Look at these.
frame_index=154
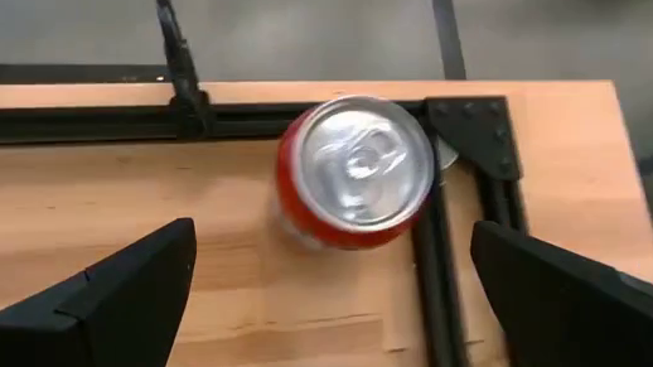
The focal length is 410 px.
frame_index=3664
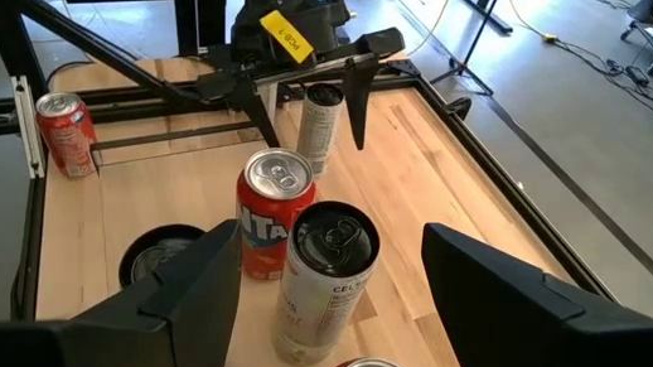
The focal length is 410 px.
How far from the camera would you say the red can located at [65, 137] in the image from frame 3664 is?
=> Looking through the camera, the red can located at [65, 137] in the image from frame 3664 is about 0.561 m away.
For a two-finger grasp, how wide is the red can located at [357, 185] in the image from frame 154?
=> From the image, the width of the red can located at [357, 185] in the image from frame 154 is estimated at 0.088 m.
